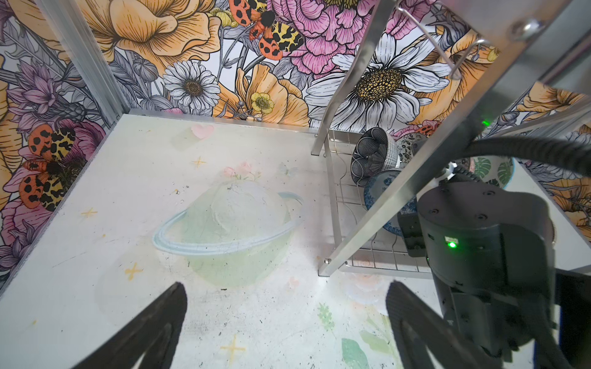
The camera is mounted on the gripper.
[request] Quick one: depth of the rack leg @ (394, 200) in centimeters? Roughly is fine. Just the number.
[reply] 18
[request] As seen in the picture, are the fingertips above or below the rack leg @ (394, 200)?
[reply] Below
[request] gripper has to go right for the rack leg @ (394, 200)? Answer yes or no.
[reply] Yes
